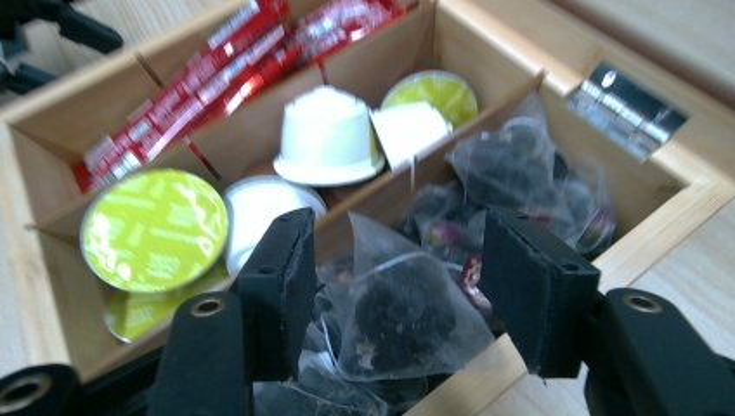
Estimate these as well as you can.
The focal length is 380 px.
Q: Quick one: depth of the wooden tea box at (668, 222)?
A: roughly 12.5 centimetres
Q: how far away is the spot at pixel (597, 101) from the camera in this shot
A: roughly 15.2 centimetres
Q: Which of the spot at pixel (337, 290) and the spot at pixel (250, 210) is the camera farther from?
A: the spot at pixel (250, 210)
Q: Farther one, the spot at pixel (106, 151) or the spot at pixel (70, 71)?
A: the spot at pixel (70, 71)
Q: So which is further, the spot at pixel (340, 354) or the spot at pixel (186, 155)?
A: the spot at pixel (186, 155)
Q: Distance of the spot at pixel (250, 210) relative to the spot at pixel (106, 151)?
A: roughly 10.3 centimetres
Q: What's the as-the-crow-flies distance from the spot at pixel (337, 290) to the wooden tea box at (668, 222)?
A: roughly 11.4 centimetres
Q: How distant is the spot at pixel (186, 155) from the spot at pixel (70, 71)?
A: roughly 23.4 centimetres
